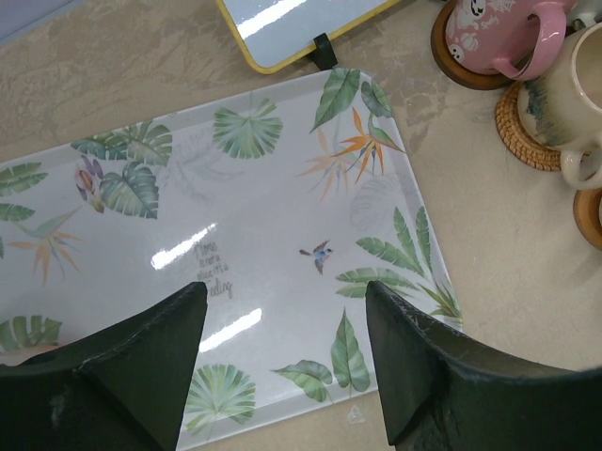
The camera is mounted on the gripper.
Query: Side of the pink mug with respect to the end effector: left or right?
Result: right
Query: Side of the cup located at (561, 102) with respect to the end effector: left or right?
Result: right
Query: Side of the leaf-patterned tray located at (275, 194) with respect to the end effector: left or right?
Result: left
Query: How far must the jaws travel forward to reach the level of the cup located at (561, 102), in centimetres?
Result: 19.4 cm
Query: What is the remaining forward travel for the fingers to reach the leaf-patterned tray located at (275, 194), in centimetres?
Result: 18.8 cm
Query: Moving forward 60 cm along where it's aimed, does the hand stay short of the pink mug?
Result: nope
